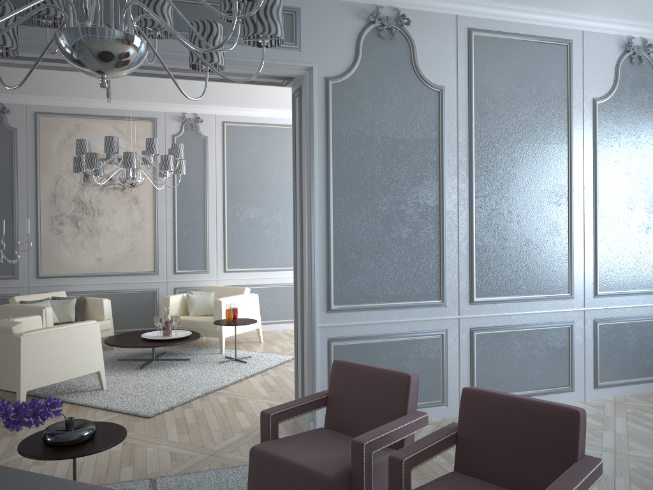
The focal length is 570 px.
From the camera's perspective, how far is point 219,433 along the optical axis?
3.48 metres

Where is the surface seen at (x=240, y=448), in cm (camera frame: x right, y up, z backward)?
(-49, -122, -324)

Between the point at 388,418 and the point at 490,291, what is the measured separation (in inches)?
66.2

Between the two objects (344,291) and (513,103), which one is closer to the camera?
(344,291)

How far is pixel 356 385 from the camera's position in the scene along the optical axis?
101 inches

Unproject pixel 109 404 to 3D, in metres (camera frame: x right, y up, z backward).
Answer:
(-1.55, -1.21, -4.05)

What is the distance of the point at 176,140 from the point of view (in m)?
6.72

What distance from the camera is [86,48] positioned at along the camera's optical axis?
4.60ft

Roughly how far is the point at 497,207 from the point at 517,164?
33cm

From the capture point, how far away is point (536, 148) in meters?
3.94

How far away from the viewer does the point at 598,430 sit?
3479 millimetres

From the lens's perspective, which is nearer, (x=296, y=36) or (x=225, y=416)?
(x=296, y=36)

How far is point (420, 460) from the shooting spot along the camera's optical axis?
200 centimetres

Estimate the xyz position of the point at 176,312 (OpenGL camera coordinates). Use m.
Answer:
(-1.63, -0.84, -6.13)

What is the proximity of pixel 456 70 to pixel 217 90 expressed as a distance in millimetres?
3071

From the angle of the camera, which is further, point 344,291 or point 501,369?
point 501,369

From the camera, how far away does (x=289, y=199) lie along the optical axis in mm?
7143

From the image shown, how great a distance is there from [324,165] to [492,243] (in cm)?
129

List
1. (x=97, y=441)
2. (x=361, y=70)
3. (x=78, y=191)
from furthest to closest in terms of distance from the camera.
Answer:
1. (x=78, y=191)
2. (x=361, y=70)
3. (x=97, y=441)

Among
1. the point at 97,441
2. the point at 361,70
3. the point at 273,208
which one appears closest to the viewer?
the point at 97,441

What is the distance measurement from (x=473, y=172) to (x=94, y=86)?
4.09 m

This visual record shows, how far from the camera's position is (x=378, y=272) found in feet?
11.7

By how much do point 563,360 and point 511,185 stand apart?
1.30 metres
